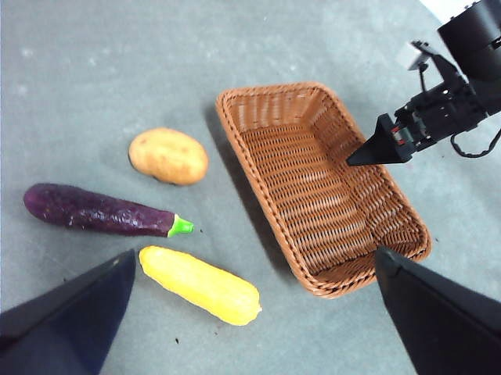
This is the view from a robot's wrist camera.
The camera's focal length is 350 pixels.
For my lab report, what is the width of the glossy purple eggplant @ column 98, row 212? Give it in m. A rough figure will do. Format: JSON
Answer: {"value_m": 0.04}
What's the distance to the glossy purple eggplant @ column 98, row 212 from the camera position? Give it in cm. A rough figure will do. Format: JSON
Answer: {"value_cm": 36}
